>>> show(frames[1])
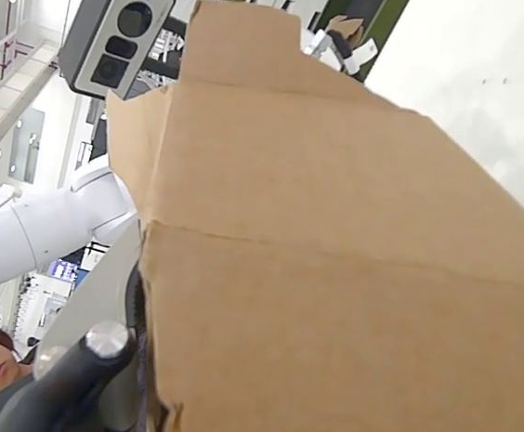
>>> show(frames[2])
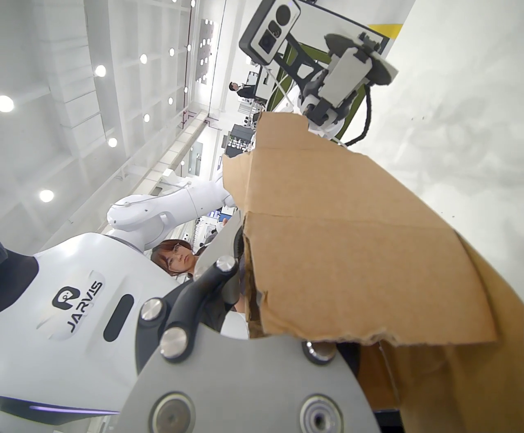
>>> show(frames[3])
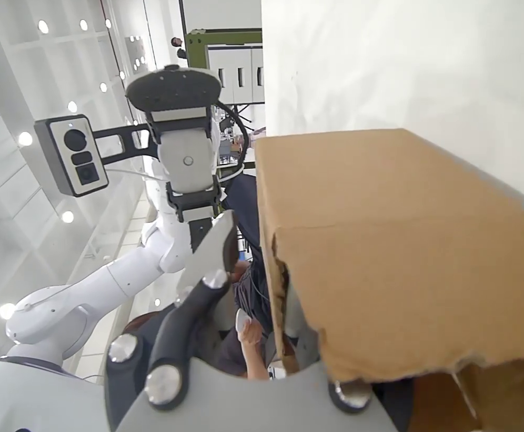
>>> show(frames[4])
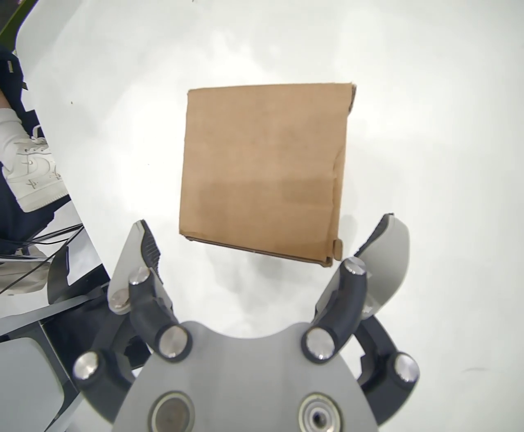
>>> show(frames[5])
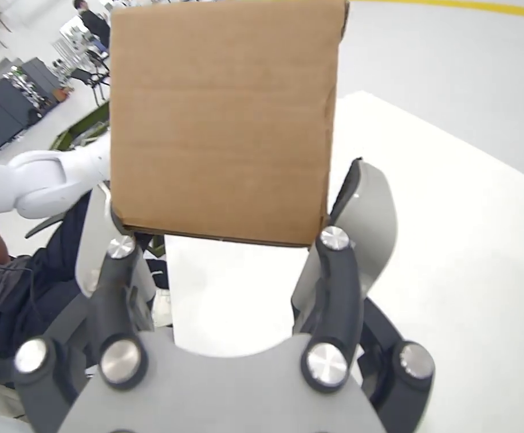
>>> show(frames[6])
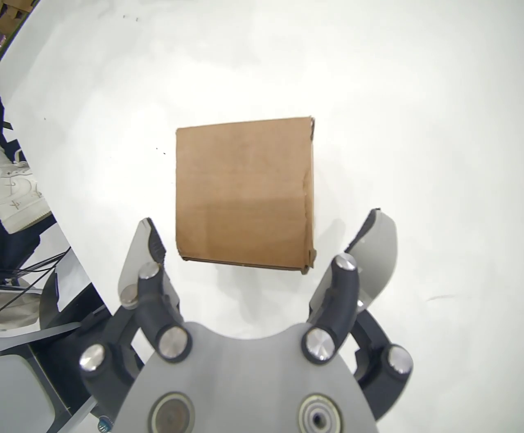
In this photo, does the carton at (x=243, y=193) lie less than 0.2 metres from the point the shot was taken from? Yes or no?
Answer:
Yes.
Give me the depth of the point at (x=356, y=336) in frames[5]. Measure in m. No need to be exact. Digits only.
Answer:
0.07
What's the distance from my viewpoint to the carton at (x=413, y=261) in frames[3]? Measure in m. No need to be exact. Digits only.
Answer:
0.06
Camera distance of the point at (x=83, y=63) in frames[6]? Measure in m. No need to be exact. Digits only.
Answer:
0.23
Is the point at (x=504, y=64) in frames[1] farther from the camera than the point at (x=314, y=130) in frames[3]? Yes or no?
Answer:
Yes.
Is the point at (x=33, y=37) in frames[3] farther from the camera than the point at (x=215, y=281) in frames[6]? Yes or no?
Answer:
Yes.
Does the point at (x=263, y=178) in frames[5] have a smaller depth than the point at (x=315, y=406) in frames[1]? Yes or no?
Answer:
No.
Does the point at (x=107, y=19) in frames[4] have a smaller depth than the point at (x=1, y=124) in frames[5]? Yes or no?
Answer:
Yes.
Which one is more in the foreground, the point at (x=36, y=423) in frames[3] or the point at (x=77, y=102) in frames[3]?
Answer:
point at (x=36, y=423) in frames[3]
